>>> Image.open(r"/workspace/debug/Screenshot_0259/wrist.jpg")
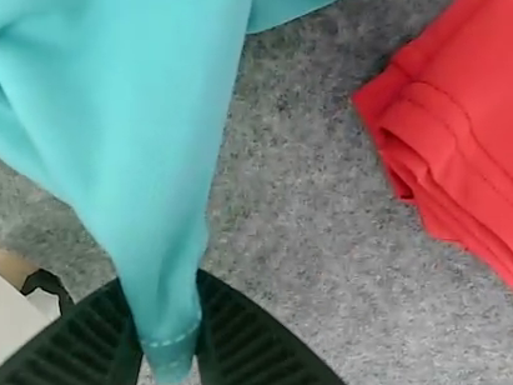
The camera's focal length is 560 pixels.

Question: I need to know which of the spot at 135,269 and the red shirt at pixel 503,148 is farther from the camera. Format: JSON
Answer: {"estimate": "red shirt at pixel 503,148"}

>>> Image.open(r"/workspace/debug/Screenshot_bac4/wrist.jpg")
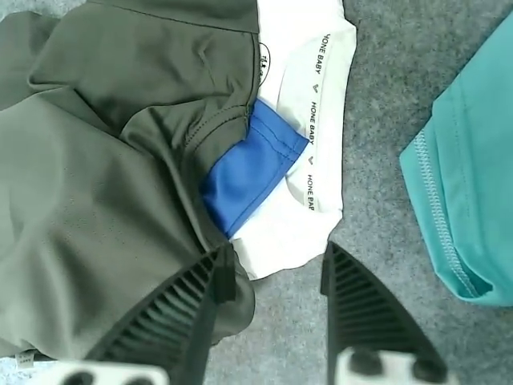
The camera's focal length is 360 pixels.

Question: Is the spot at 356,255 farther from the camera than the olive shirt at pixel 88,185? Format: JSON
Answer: {"estimate": true}

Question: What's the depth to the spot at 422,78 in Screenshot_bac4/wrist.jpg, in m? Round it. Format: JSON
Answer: {"estimate_m": 0.24}

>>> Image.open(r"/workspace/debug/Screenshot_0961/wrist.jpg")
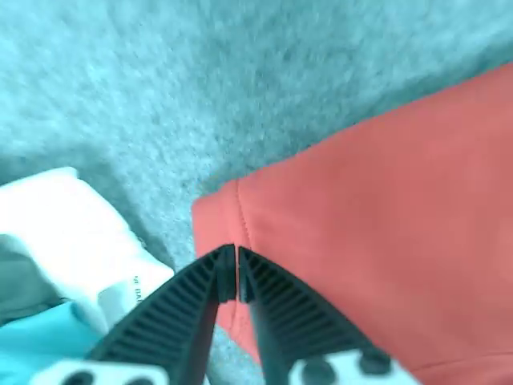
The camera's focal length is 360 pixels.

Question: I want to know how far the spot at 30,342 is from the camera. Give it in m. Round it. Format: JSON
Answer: {"estimate_m": 0.18}

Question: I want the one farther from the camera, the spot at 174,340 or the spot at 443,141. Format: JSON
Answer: {"estimate": "spot at 443,141"}

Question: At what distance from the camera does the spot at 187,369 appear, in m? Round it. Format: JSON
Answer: {"estimate_m": 0.08}

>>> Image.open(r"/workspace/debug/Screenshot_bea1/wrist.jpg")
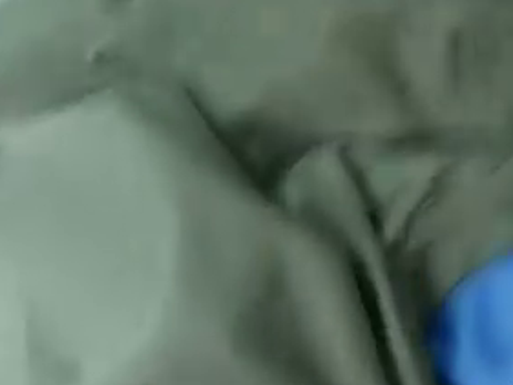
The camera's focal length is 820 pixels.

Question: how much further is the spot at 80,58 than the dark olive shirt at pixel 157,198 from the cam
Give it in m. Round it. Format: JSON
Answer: {"estimate_m": 0.06}

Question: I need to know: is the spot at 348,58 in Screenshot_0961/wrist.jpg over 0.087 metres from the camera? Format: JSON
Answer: {"estimate": true}

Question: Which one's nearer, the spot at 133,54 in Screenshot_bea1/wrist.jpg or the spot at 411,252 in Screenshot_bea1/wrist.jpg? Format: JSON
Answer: {"estimate": "spot at 411,252 in Screenshot_bea1/wrist.jpg"}

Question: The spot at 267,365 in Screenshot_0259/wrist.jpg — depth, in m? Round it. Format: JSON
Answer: {"estimate_m": 0.10}

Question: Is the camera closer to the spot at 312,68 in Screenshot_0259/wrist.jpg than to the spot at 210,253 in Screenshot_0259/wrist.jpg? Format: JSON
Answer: {"estimate": true}

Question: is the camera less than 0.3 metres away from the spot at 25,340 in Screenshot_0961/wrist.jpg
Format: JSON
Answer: {"estimate": true}

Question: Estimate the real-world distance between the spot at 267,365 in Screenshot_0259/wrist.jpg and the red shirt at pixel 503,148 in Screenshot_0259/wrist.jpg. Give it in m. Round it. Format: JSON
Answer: {"estimate_m": 0.13}

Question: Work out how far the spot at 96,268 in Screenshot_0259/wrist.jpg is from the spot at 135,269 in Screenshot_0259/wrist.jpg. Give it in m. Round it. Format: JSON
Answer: {"estimate_m": 0.12}

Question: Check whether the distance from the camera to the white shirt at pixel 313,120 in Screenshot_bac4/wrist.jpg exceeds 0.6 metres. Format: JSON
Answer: {"estimate": false}

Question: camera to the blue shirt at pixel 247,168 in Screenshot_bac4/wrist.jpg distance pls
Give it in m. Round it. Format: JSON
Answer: {"estimate_m": 0.24}

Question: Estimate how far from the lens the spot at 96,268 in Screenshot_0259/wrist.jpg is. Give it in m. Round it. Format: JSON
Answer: {"estimate_m": 0.23}

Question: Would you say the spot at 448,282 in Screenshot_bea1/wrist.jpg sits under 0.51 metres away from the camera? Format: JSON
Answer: {"estimate": true}

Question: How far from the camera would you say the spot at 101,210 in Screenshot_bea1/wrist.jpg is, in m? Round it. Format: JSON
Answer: {"estimate_m": 0.25}

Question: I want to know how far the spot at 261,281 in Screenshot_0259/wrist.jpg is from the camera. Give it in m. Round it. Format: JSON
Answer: {"estimate_m": 0.24}

